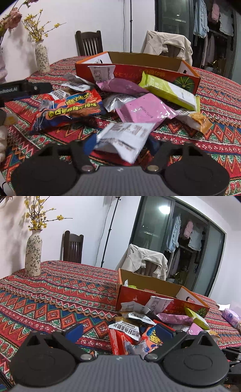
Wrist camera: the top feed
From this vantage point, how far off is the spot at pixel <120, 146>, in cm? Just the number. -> 11.2
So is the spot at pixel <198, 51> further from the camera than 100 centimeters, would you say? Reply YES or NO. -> YES
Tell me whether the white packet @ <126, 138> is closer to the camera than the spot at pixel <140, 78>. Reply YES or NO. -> YES
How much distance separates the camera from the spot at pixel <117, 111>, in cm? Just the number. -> 19.4
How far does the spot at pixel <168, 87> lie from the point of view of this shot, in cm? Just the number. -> 20.7
